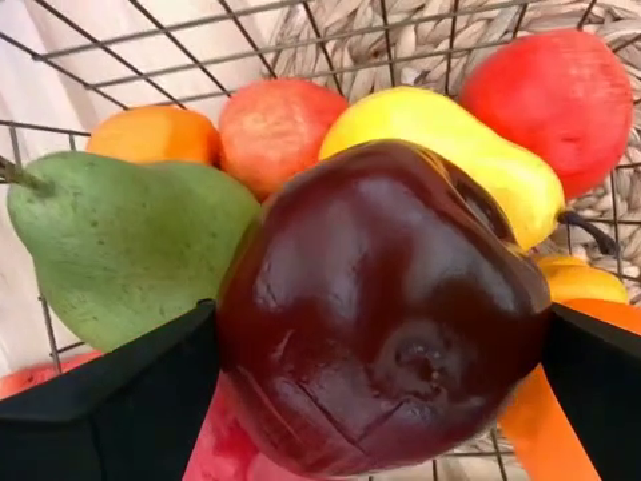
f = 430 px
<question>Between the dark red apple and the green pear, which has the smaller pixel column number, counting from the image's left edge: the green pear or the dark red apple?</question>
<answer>The green pear.</answer>
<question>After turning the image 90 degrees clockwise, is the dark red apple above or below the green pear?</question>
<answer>Below.</answer>
